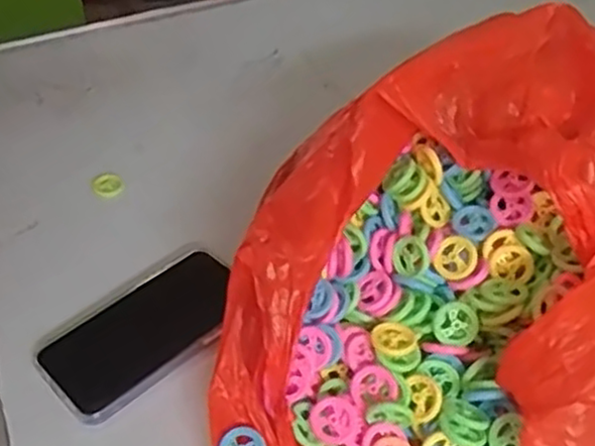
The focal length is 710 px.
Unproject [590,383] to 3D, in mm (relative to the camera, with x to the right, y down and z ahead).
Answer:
(160, 88, 398)

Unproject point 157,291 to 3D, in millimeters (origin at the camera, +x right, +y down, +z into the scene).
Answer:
(-109, 53, 546)

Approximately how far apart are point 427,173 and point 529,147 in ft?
0.23

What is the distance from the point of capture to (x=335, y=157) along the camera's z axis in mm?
469

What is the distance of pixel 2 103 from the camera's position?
895 millimetres

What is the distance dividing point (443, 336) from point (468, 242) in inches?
2.59

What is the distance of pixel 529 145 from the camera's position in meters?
0.50

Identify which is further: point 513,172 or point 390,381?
point 513,172

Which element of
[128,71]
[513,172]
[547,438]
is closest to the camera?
[547,438]

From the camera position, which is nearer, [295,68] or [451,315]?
[451,315]

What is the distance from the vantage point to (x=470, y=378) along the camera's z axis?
0.46m

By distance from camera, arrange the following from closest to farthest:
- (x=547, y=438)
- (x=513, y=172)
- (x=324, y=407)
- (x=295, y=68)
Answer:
(x=547, y=438) < (x=324, y=407) < (x=513, y=172) < (x=295, y=68)

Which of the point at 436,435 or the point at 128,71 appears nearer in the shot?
the point at 436,435

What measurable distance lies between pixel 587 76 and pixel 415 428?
0.895 feet

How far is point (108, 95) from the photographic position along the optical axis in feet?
3.12

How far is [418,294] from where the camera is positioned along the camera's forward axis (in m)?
0.49

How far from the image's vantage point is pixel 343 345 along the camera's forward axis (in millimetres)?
475

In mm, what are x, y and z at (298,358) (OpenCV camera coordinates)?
(0, 88, 459)

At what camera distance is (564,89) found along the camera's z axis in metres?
0.52

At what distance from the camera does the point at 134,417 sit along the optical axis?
47.6cm

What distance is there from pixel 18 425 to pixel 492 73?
41.1 centimetres

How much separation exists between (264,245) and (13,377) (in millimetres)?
212

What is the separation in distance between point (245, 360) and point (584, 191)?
22.8 cm
